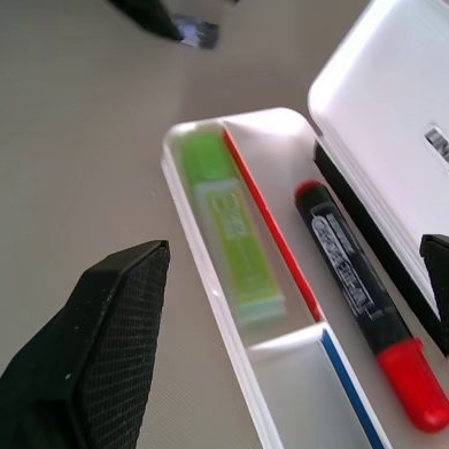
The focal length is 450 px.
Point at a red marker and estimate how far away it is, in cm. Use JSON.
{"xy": [399, 351], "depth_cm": 18.1}
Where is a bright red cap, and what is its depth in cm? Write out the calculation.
Location: (424, 401)
Endpoints: (397, 397), (435, 378)
Apparent span = sqrt((435 - 397)^2 + (397 - 378)^2) = 42 px
True span ≈ 1.7 cm
Depth = focal length * true span / apparent span = 450 * 1.7 / 42 = 18.2 cm
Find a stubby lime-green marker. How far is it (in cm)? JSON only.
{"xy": [256, 300], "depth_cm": 19.3}
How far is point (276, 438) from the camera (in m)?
0.152
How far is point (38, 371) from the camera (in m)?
0.060
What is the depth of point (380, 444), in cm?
16.3
